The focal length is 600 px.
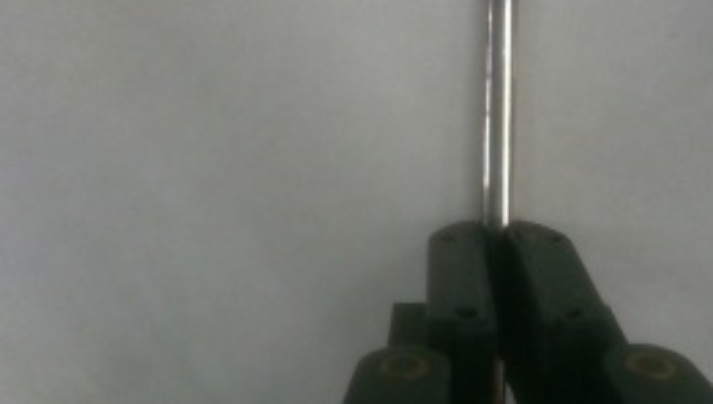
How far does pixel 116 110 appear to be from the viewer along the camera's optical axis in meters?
0.113

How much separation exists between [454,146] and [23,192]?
7.9 cm

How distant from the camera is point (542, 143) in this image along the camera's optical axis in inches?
4.06

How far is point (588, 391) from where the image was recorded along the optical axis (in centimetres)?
6.1

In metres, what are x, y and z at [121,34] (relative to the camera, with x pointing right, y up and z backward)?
(-0.040, 0.029, -0.111)

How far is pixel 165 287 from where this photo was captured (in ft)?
0.383

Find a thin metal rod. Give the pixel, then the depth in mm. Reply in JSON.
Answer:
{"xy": [498, 66], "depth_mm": 102}

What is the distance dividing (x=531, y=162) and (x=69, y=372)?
0.097 meters

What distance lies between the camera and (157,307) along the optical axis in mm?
117

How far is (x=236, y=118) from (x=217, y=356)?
45mm

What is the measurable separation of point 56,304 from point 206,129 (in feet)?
0.147

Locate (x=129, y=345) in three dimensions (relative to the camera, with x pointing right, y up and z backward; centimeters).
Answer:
(-4.3, -2.8, -11.9)

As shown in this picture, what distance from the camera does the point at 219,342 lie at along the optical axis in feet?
0.383

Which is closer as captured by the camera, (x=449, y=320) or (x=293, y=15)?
(x=449, y=320)

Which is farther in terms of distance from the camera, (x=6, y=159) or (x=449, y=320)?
(x=6, y=159)

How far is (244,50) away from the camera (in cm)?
10.8

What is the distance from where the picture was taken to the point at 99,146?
0.114m

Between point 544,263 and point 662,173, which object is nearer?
point 544,263
